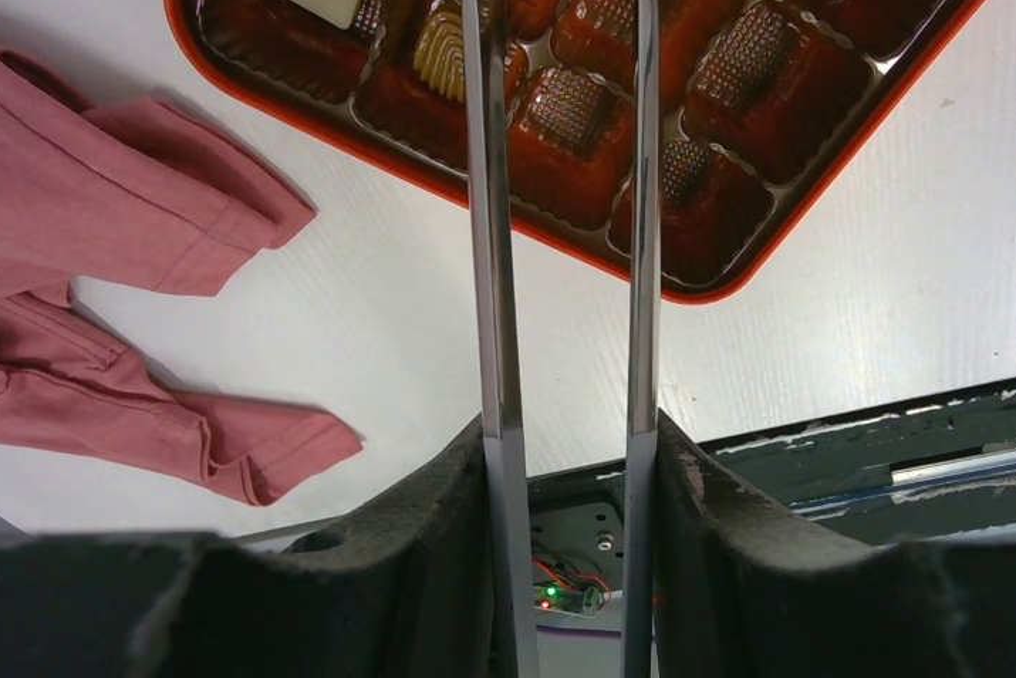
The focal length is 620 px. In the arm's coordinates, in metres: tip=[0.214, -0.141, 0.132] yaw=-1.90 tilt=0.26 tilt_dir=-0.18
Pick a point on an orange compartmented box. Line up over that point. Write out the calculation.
Orange compartmented box: pixel (790, 70)
Where the gripper would land: (585, 204)
Error right in the picture: about 0.066 m
Error up in the picture: about 0.057 m
Picture right, in the arm's axes = (cos(yaw), sin(yaw)) = (cos(-1.90), sin(-1.90)) = (-0.323, -0.946)
Picture up, in the arm's axes = (-sin(yaw), cos(yaw)) = (0.946, -0.323)
Move = error right * picture right + error up * picture up = 0.066 * (-0.323, -0.946) + 0.057 * (0.946, -0.323) = (0.033, -0.081) m
Goal = tip + move = (0.214, -0.141) + (0.033, -0.081) = (0.247, -0.222) m
Length of the move = sqrt(0.033^2 + (-0.081)^2) = 0.087 m
Lined up before moving (within 0.02 m)? 0.087 >= 0.02, so no
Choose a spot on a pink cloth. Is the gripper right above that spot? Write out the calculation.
Pink cloth: pixel (117, 195)
Where the gripper would land: (585, 204)
Error right in the picture: about -0.166 m
Error up in the picture: about 0.017 m
Picture right, in the arm's axes = (cos(yaw), sin(yaw)) = (cos(-1.90), sin(-1.90)) = (-0.323, -0.946)
Picture up, in the arm's axes = (-sin(yaw), cos(yaw)) = (0.946, -0.323)
Move = error right * picture right + error up * picture up = -0.166 * (-0.323, -0.946) + 0.017 * (0.946, -0.323) = (0.070, 0.152) m
Goal = tip + move = (0.214, -0.141) + (0.070, 0.152) = (0.284, 0.011) m
Length of the move = sqrt(0.070^2 + 0.152^2) = 0.167 m
Lined up (within 0.02 m)? 0.167 >= 0.02, so no
